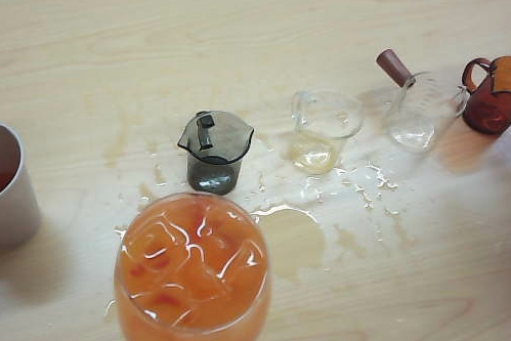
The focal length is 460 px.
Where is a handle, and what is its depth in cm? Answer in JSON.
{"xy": [388, 59], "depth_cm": 48.6}
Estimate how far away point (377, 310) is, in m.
0.395
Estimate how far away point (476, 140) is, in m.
0.494
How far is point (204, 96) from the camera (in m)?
0.508
